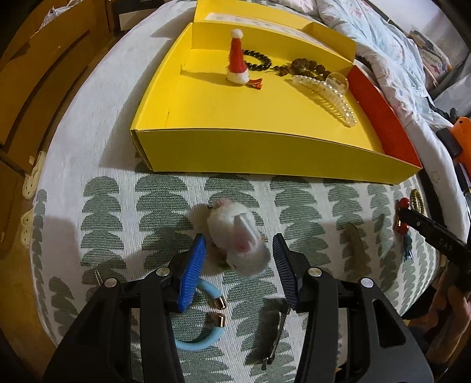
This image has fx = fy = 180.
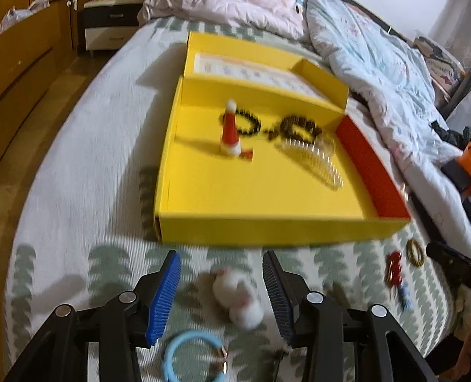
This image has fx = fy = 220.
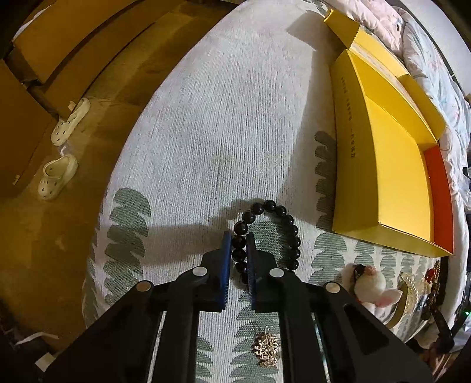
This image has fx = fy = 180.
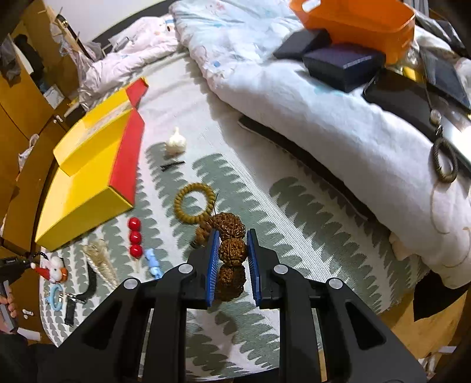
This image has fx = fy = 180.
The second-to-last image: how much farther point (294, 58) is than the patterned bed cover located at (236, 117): 0.033 metres
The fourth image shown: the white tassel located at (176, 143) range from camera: 0.269 metres
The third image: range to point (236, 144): 0.152 metres
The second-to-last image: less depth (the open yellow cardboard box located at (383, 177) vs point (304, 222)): point (304, 222)
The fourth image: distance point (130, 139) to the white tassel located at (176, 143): 0.113 metres
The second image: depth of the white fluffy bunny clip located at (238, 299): 0.173 metres
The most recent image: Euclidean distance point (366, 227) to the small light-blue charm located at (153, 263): 0.264 metres
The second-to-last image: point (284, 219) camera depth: 0.143 metres
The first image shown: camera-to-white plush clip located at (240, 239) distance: 0.108 metres
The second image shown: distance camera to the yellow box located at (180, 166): 0.279 metres
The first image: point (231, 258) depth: 0.117 metres
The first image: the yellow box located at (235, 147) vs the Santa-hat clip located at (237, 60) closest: the yellow box
